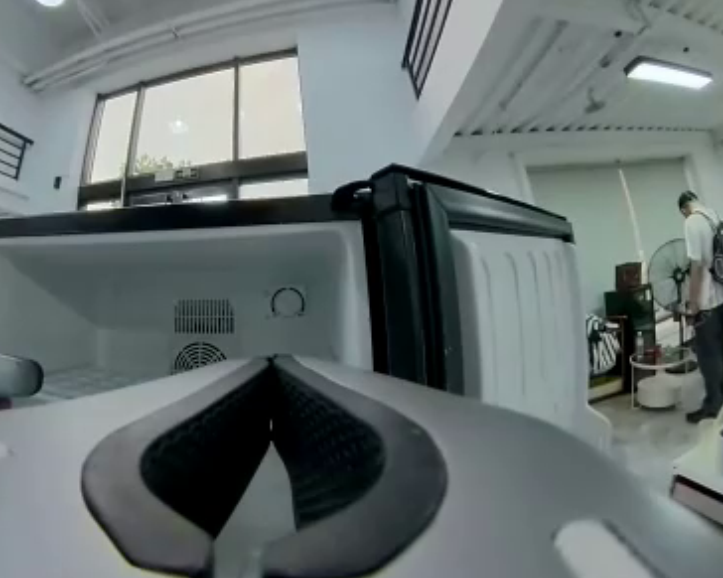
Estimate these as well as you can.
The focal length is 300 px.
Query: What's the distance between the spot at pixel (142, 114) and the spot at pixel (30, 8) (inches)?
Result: Approx. 100.3 inches
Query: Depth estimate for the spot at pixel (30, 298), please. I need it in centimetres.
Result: Approx. 21.6 centimetres
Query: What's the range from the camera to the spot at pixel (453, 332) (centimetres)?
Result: Approx. 18.0 centimetres
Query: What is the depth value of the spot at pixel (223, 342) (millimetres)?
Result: Approx. 388 millimetres
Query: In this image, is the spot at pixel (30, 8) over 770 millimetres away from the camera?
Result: Yes
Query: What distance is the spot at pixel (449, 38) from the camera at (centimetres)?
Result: Approx. 175.7 centimetres
